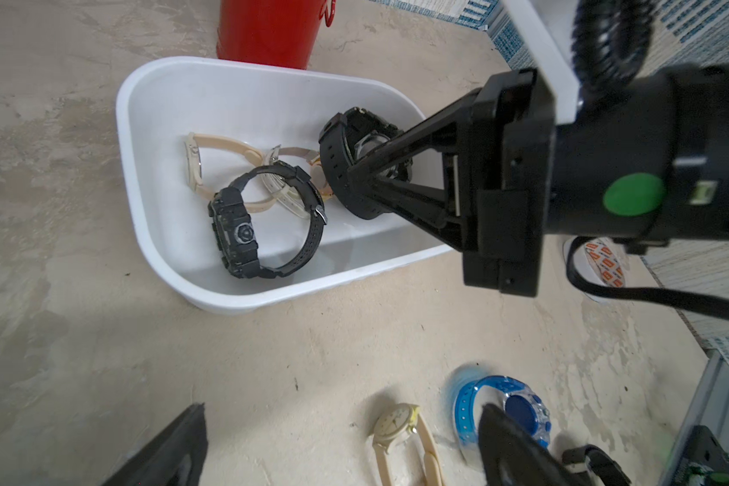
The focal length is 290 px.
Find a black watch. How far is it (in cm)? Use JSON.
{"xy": [233, 228], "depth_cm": 17.4}
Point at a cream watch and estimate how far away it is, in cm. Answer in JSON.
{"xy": [399, 422], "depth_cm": 19.4}
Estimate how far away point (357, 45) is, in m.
0.401
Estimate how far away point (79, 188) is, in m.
0.191
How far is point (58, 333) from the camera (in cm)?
15.9
